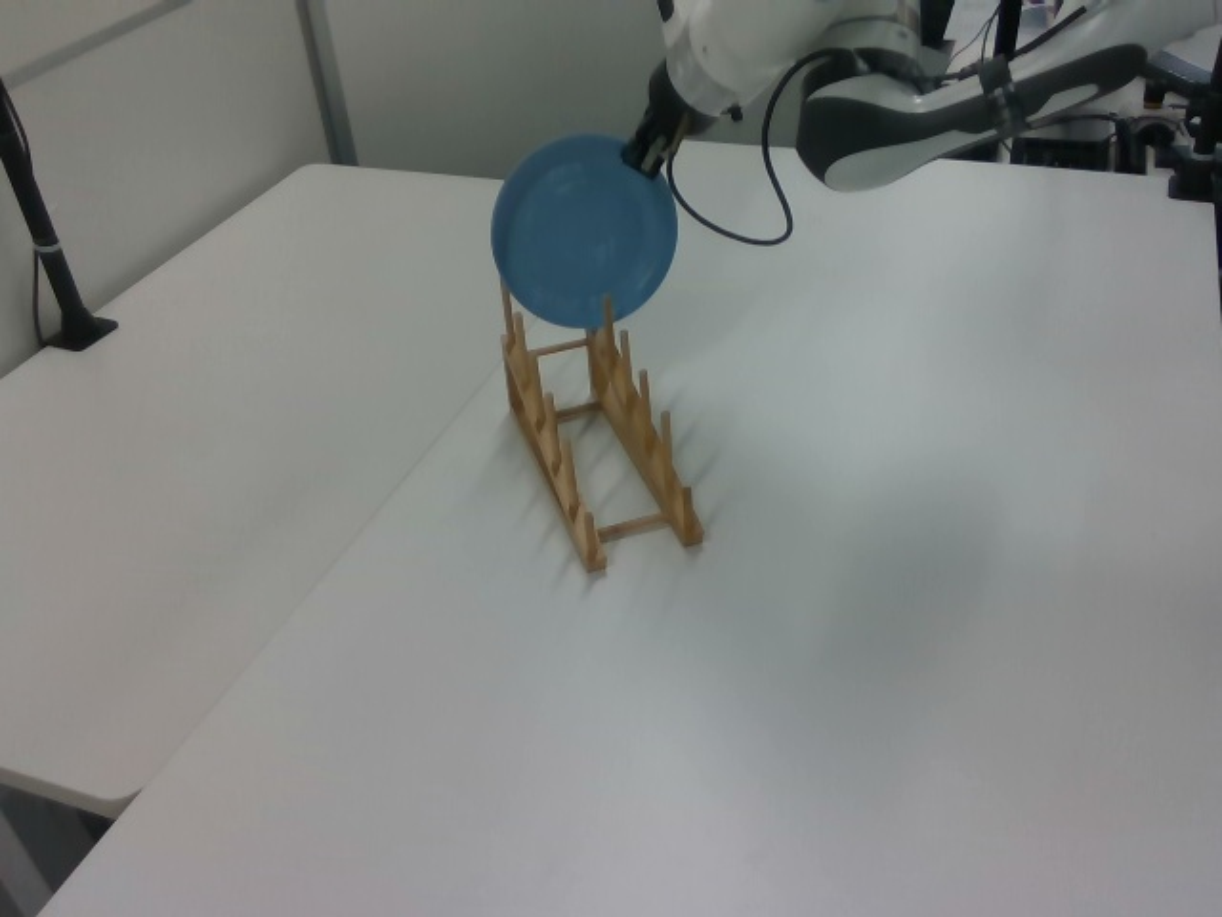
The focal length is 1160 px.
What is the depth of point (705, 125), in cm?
104.6
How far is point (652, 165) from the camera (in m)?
1.091
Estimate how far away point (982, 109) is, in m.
0.874
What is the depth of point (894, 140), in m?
0.902
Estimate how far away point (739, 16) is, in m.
0.896
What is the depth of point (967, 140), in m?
0.908
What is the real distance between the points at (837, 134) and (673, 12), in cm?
19.4
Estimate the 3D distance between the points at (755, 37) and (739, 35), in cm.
1.4
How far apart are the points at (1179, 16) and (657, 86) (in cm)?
42.0
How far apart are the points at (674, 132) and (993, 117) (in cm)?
29.7
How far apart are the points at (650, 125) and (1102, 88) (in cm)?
40.5
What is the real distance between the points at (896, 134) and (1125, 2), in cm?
17.7
